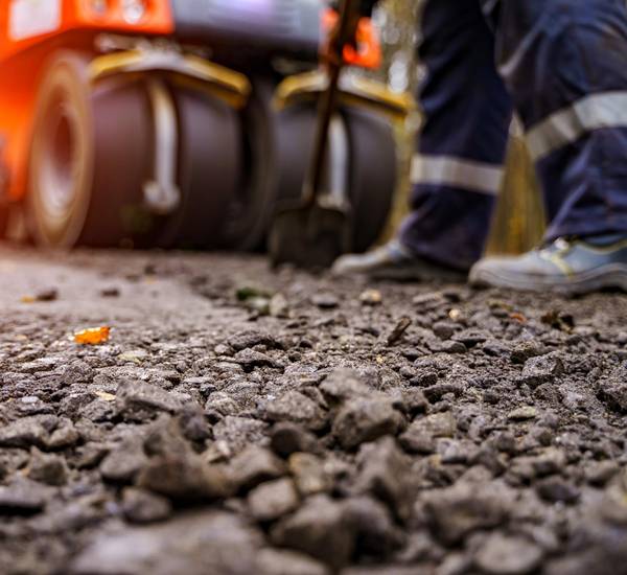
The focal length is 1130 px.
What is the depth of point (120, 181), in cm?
338.0
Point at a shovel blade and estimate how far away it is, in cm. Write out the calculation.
Location: (309, 236)
Edge pixels: (269, 244), (349, 230)
Apparent size = √((349 − 269)² + (244 − 230)²) = 81 px
Actual size ≈ 21.4 cm
Distance from the camera = focal length × actual size / apparent size = 1130 × 21.4 / 81 = 298.5 cm
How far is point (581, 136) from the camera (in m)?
2.293
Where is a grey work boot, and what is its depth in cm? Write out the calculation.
Location: (394, 266)
Edge pixels: (335, 261), (465, 275)
Apparent size = √((465 − 335)² + (275 − 261)²) = 131 px
Actual size ≈ 31.3 cm
Distance from the camera = focal length × actual size / apparent size = 1130 × 31.3 / 131 = 270.0 cm
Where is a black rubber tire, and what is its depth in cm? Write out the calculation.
Location: (87, 158)
Edge pixels: (85, 244), (87, 55)
Apparent size = √((87 − 85)² + (244 − 55)²) = 189 px
Actual size ≈ 57.4 cm
Distance from the camera = focal length × actual size / apparent size = 1130 × 57.4 / 189 = 343.2 cm
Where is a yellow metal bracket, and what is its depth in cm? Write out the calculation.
Location: (177, 72)
Edge pixels: (95, 58), (250, 87)
Apparent size = √((250 − 95)² + (87 − 58)²) = 158 px
Actual size ≈ 47.3 cm
Distance from the camera = focal length × actual size / apparent size = 1130 × 47.3 / 158 = 338.3 cm
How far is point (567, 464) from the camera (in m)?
1.665
